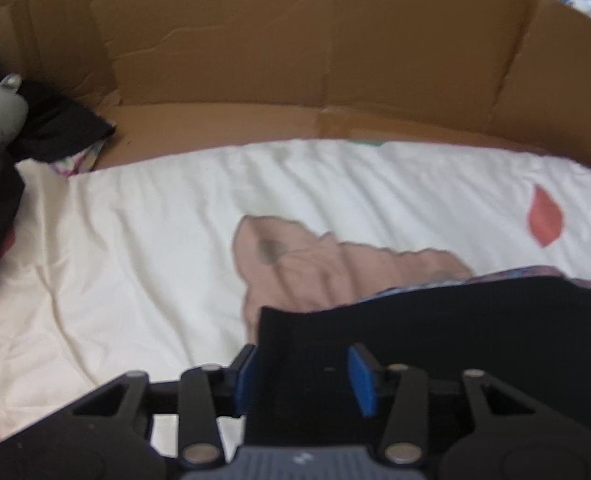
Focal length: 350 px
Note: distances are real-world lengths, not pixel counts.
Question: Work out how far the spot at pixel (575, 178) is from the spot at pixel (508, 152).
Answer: Roughly 10.2 centimetres.

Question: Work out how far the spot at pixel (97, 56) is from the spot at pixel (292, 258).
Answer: Roughly 46.0 centimetres.

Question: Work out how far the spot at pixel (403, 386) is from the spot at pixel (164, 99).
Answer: Roughly 54.1 centimetres.

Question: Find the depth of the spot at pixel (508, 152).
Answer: Roughly 35.6 centimetres.

